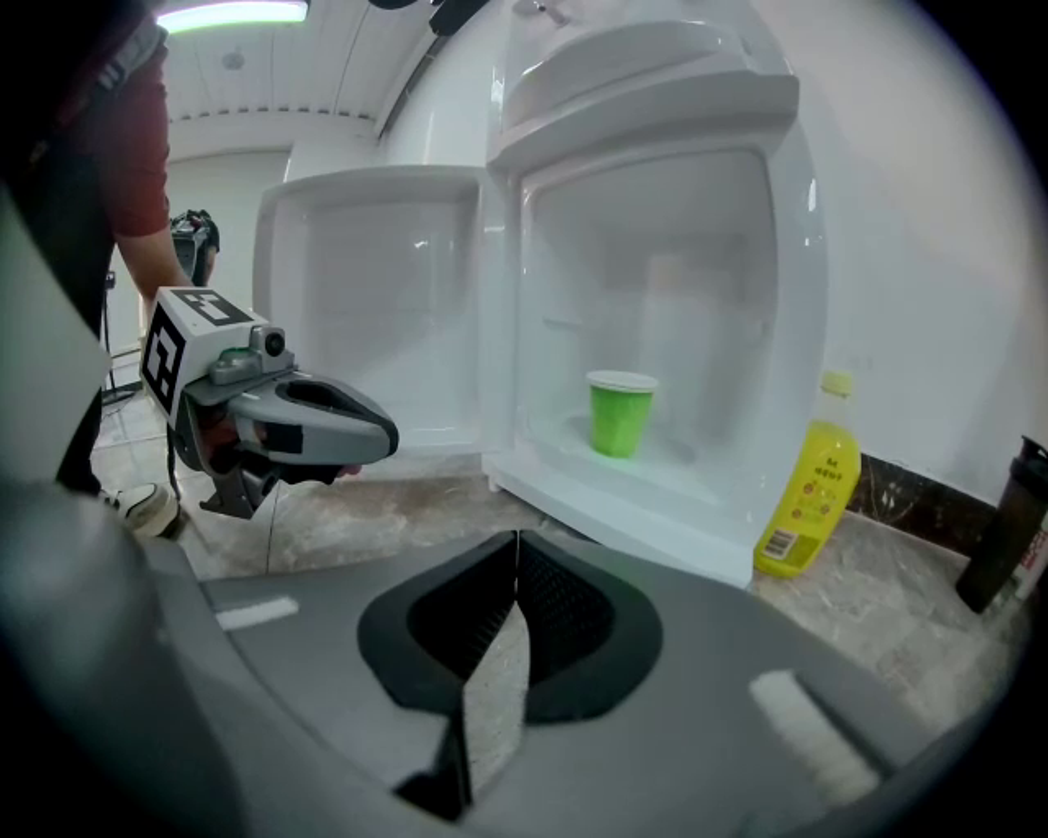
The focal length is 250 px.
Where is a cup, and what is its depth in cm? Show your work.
Pixel: (621, 414)
Edges: (591, 414), (647, 414)
Apparent size = 647 - 591 = 56 px
True size ≈ 5.6 cm
Depth = focal length × true size / apparent size = 250 × 5.6 / 56 = 25.0 cm
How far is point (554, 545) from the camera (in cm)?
8.7
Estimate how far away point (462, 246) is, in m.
0.261
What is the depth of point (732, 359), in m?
0.245
